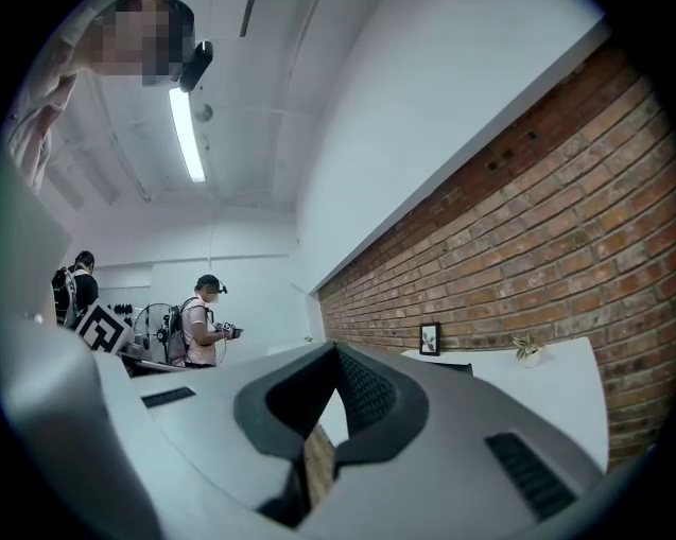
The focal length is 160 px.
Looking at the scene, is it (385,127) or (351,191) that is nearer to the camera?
(385,127)

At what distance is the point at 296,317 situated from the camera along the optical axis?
2.284 metres

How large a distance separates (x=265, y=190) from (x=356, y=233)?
2.289m

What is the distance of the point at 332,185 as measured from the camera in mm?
1278

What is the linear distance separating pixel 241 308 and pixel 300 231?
1.462 metres

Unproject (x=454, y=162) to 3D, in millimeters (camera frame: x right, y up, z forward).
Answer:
(416, 382, 430)

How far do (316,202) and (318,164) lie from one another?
41.5 centimetres

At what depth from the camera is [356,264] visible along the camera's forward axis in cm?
131.6

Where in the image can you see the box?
(451, 367)

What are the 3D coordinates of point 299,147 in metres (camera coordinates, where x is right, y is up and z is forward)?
(-0.507, 1.604, 1.774)

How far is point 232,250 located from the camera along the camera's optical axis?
2253 millimetres

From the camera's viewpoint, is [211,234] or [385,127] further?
[211,234]

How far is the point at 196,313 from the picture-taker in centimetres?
107.0

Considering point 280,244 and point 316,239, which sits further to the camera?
point 280,244

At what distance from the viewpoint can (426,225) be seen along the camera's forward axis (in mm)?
691

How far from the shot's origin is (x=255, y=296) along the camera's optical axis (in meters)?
2.189

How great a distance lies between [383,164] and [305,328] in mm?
2231

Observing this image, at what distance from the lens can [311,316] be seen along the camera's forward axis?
7.487 feet
